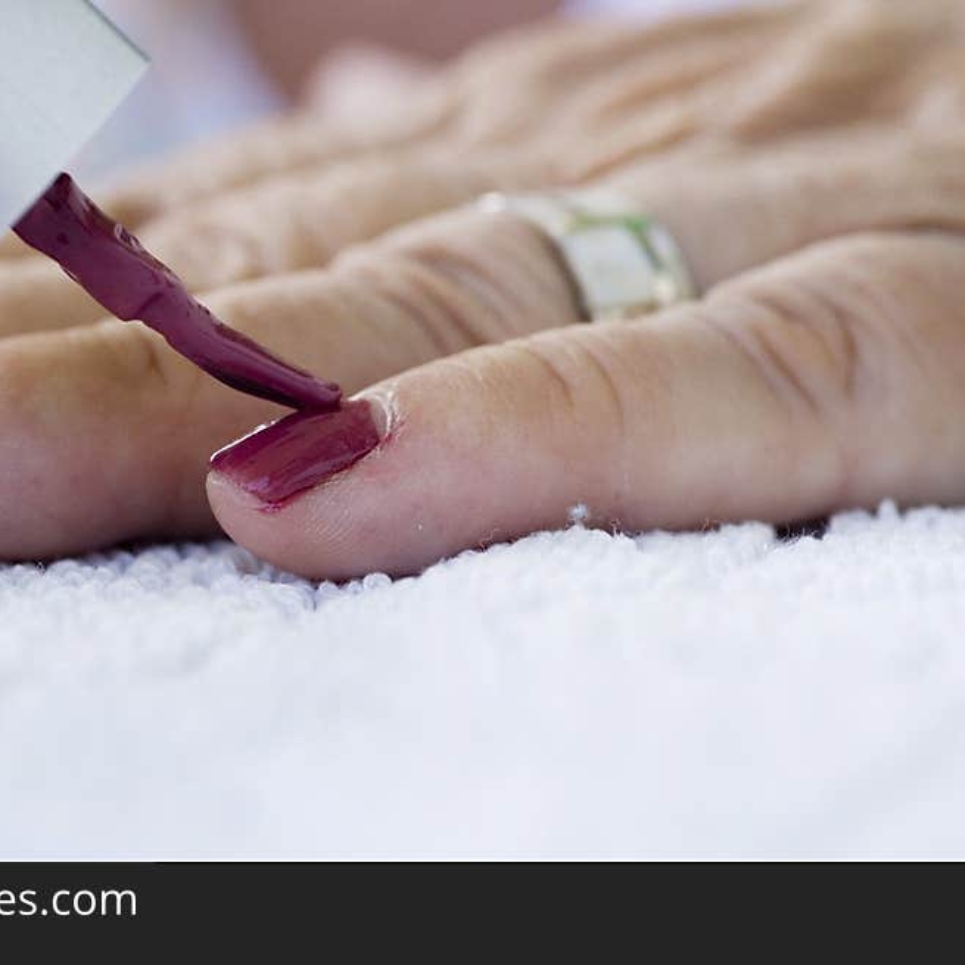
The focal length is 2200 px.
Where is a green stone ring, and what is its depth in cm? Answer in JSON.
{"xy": [606, 251], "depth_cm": 18.5}
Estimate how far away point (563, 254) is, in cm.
18.3
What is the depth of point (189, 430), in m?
0.154
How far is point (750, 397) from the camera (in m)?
0.160
